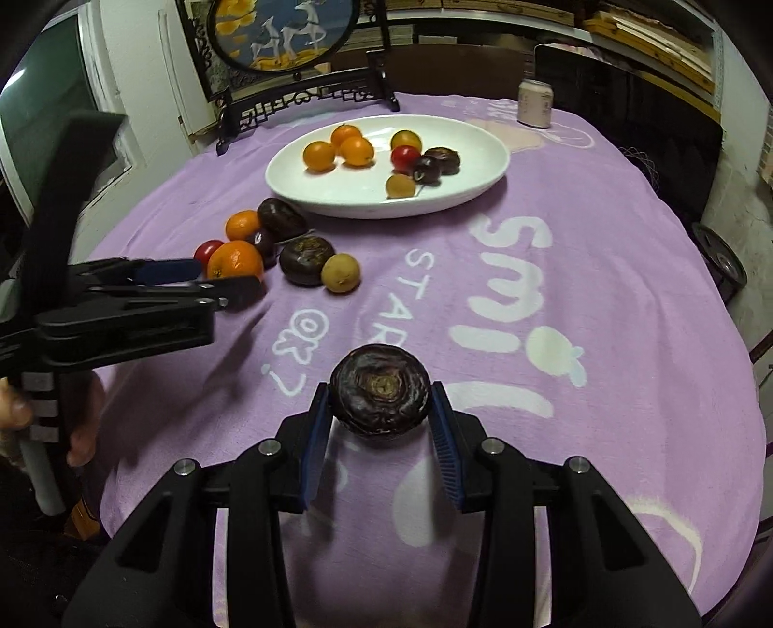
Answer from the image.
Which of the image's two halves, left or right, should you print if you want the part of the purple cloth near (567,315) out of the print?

Left

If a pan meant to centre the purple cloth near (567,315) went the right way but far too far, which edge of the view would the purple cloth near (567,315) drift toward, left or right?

Left

